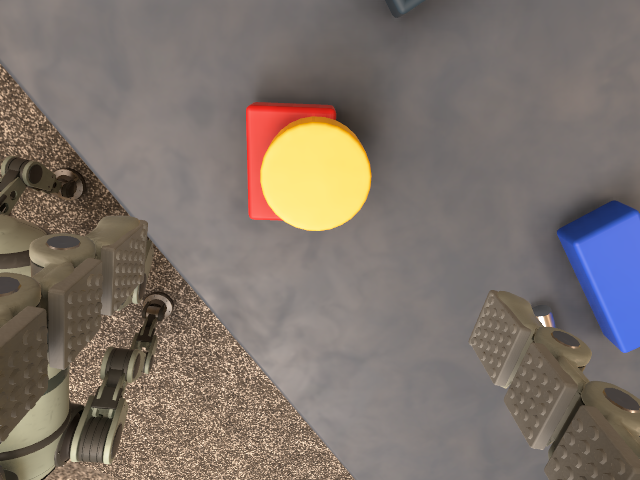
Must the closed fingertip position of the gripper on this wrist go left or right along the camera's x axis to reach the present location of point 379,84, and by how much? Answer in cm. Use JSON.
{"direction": "right", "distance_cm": 4.3}

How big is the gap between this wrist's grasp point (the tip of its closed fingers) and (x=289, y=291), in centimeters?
22.2

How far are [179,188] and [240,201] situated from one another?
4.7 centimetres

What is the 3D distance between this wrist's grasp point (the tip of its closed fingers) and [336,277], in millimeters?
215

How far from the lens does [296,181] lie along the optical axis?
0.885ft

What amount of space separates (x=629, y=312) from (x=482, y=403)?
0.152 metres

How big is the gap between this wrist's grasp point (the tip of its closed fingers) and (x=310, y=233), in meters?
0.200

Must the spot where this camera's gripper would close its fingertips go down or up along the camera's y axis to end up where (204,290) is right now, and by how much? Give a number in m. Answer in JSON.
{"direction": "down", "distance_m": 0.028}

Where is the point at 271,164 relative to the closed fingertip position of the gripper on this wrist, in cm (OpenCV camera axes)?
(-2.9, -6.2, 11.7)

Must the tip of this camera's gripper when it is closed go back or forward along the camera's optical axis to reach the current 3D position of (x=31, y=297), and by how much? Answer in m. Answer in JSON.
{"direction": "back", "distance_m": 0.058}

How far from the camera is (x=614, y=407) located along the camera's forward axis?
0.100 metres

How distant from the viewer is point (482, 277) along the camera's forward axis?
1.191ft

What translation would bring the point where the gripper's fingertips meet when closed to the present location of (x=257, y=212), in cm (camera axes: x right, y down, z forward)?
(-4.4, -3.5, 16.0)

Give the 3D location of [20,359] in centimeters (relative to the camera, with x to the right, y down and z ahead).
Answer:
(-5.8, 2.3, 8.4)

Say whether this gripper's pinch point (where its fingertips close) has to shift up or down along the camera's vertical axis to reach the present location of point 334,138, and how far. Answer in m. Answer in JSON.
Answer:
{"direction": "up", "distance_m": 0.076}

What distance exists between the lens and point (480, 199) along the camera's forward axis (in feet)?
1.106

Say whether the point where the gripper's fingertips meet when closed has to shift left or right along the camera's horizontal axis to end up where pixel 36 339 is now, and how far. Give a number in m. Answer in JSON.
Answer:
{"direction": "left", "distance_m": 0.057}

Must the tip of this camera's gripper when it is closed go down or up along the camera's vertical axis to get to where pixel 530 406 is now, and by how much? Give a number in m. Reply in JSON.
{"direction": "down", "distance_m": 0.030}

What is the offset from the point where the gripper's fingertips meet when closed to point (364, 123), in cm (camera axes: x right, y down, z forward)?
(3.3, -10.0, 16.6)

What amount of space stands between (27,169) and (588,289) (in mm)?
1121
